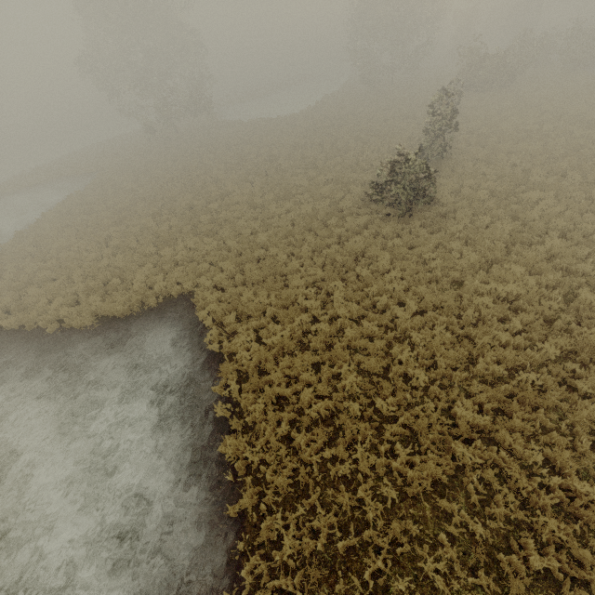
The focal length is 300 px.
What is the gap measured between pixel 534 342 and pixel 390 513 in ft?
20.5

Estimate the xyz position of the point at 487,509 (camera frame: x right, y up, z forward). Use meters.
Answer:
(3.70, -4.12, 5.80)

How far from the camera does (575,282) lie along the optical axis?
979 centimetres

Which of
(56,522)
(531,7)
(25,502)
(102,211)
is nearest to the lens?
(56,522)

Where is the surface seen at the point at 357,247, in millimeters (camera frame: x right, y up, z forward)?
(2586, 2145, 12828)

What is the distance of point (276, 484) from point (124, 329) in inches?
367

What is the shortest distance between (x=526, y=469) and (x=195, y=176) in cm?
2671

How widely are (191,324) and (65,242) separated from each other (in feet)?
45.6

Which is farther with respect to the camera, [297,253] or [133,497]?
[297,253]

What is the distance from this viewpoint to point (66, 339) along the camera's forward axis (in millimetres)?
12672

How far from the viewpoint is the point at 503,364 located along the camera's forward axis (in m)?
8.00

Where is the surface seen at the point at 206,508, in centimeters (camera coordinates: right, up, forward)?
(-213, -496, 700)

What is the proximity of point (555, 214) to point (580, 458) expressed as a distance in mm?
10013

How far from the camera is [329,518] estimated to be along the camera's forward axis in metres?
6.37

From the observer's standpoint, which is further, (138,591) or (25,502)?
(25,502)

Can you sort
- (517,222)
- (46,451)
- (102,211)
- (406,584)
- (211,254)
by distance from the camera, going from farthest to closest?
1. (102,211)
2. (211,254)
3. (517,222)
4. (46,451)
5. (406,584)

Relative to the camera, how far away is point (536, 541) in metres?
5.54

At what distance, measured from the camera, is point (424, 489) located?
6.45 m

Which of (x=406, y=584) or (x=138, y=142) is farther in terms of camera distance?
(x=138, y=142)

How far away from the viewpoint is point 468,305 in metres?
9.91

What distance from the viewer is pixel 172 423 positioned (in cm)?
888
